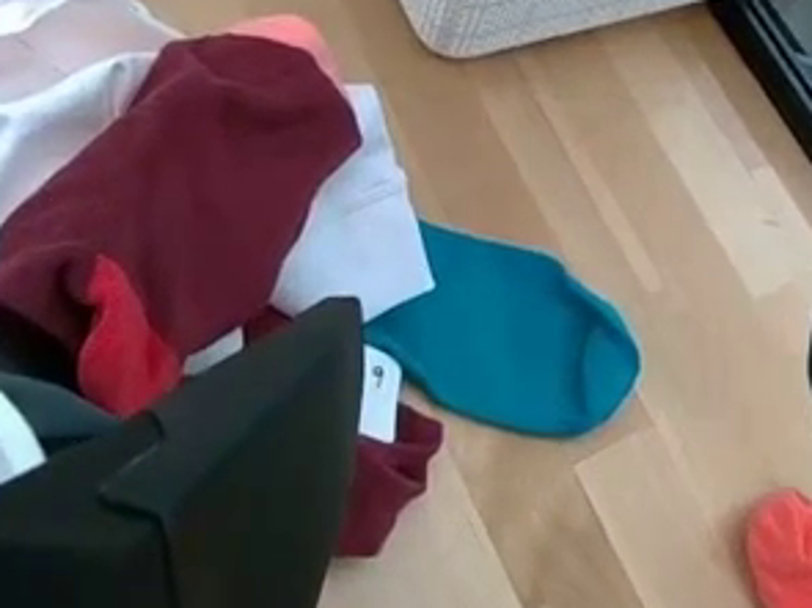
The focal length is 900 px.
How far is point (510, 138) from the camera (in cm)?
46.2
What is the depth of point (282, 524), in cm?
7.6
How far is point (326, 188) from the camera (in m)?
0.328
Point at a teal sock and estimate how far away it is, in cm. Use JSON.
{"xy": [510, 342], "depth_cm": 39.3}
